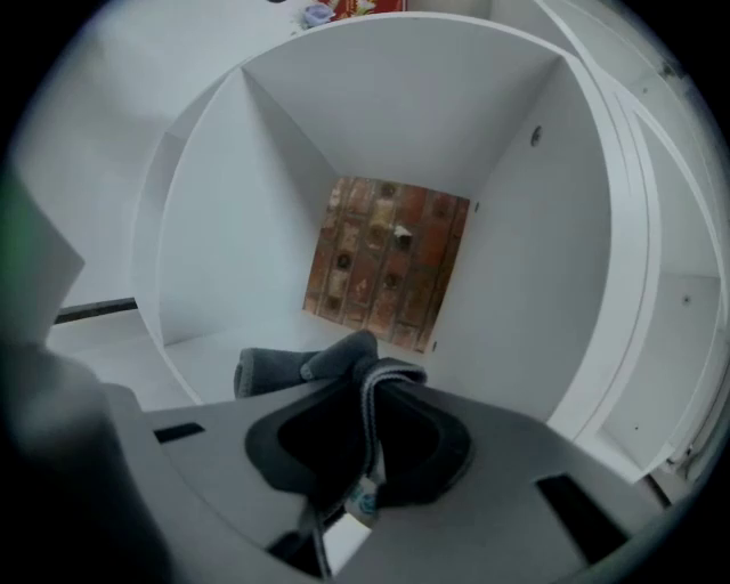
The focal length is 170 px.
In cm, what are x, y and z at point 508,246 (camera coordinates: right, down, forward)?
(9.0, -2.8, 9.0)

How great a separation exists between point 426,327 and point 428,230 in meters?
0.196

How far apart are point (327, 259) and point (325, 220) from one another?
0.093m

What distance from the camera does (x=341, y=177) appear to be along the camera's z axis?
1.182 feet

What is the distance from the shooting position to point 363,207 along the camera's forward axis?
353 mm

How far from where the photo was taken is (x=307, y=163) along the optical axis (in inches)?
8.07

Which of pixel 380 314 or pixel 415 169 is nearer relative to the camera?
pixel 415 169

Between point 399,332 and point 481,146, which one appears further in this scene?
point 399,332

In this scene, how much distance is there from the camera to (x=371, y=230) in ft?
1.160

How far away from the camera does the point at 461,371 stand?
0.342ft

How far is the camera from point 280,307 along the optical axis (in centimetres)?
25.0

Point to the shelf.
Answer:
[207,343]

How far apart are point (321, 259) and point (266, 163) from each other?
250 mm

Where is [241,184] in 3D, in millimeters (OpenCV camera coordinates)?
(-128, -109, 135)

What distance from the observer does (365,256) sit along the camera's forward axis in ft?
1.185

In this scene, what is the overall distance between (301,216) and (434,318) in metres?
0.302

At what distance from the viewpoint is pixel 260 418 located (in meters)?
0.052

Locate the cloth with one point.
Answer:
(291, 368)
